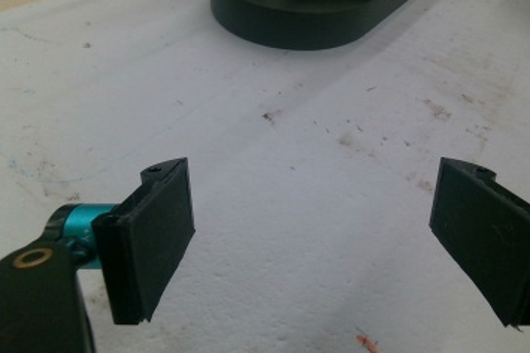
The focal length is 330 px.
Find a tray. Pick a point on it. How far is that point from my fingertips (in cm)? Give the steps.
Where the fingertips would meet: at (311, 195), depth ≈ 11.4 cm
Tray: at (303, 24), depth ≈ 24.1 cm
Ahead = object depth − fingertip depth = 24.1 − 11.4 = 12.7 cm
Right of the fingertips ≈ 0.5 cm
Down from the fingertips ≈ -11.9 cm
Straight-line distance = √(ahead² + right² + down²) = √(12.7² + 0.5² + (-11.9)²) = 17.4 cm
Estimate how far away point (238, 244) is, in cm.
15.1
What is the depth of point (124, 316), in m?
0.071
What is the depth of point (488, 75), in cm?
25.6
